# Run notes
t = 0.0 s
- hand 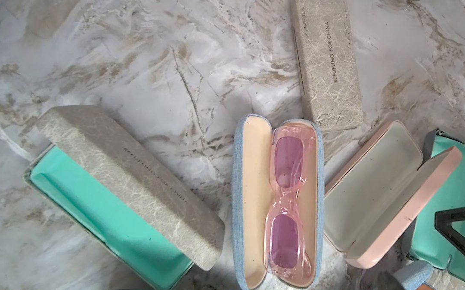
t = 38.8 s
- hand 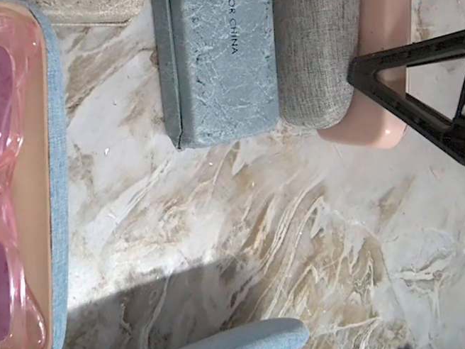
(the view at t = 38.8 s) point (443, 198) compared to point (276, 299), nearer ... point (276, 299)
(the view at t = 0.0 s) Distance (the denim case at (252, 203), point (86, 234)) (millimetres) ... 154
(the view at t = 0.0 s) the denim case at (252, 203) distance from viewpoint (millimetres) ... 306
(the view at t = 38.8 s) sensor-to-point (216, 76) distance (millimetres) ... 261
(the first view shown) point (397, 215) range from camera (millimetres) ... 267
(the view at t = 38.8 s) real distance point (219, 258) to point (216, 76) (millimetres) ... 122
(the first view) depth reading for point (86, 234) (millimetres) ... 306
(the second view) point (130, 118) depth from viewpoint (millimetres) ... 269
